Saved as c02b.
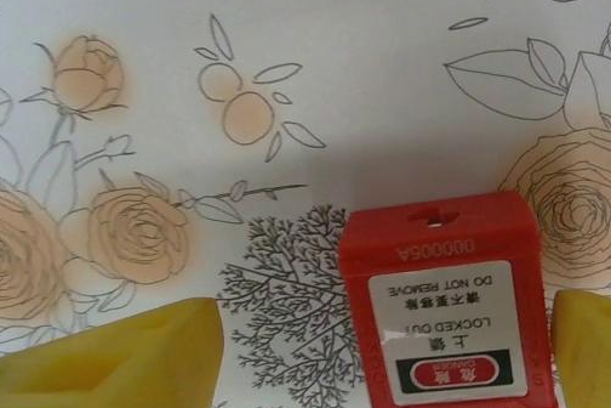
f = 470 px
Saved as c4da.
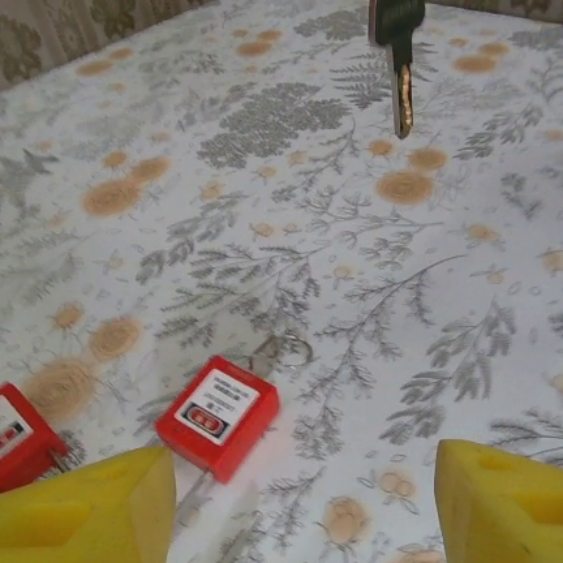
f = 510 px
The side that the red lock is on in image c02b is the right.
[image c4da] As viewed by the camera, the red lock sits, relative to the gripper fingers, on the left.
